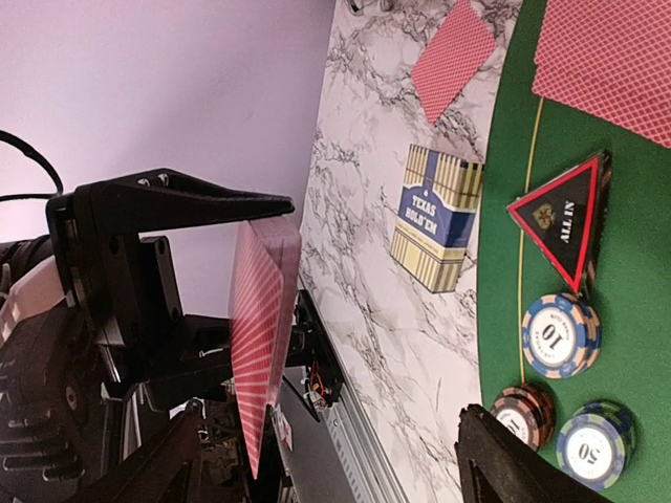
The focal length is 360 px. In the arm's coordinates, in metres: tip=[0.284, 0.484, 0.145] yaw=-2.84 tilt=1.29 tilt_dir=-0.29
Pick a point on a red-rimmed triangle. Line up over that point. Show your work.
Red-rimmed triangle: at (556, 214)
Where the gripper would land: (331, 431)
Offset right in the image: about -0.007 m, ignoring height (the point only appears right of the landing spot because of the viewpoint)
Offset up in the image: about 0.072 m
Image right, in the arm's axes = (cos(yaw), sin(yaw)) = (cos(-2.84), sin(-2.84)) = (-0.955, -0.297)
Image up, in the arm's axes = (-sin(yaw), cos(yaw)) = (0.297, -0.955)
Move = offset right * image right + offset up * image up = -0.007 * (-0.955, -0.297) + 0.072 * (0.297, -0.955) = (0.028, -0.067) m
Target = tip + move = (0.284, 0.484) + (0.028, -0.067) = (0.312, 0.417) m
Length of the move = sqrt(0.028^2 + (-0.067)^2) = 0.073 m
Already lined up (within 0.02 m)? 0.073 >= 0.02, so no
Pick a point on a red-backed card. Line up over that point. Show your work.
Red-backed card: at (462, 44)
Where the gripper would land: (331, 431)
Offset right in the image: about -0.061 m, ignoring height (the point only appears right of the landing spot because of the viewpoint)
Offset up in the image: about 0.208 m
Image right, in the arm's axes = (cos(yaw), sin(yaw)) = (cos(-2.84), sin(-2.84)) = (-0.955, -0.297)
Image up, in the arm's axes = (-sin(yaw), cos(yaw)) = (0.297, -0.955)
Move = offset right * image right + offset up * image up = -0.061 * (-0.955, -0.297) + 0.208 * (0.297, -0.955) = (0.120, -0.181) m
Target = tip + move = (0.284, 0.484) + (0.120, -0.181) = (0.404, 0.303) m
Length of the move = sqrt(0.120^2 + (-0.181)^2) = 0.217 m
Already lined up (within 0.02 m)? 0.217 >= 0.02, so no
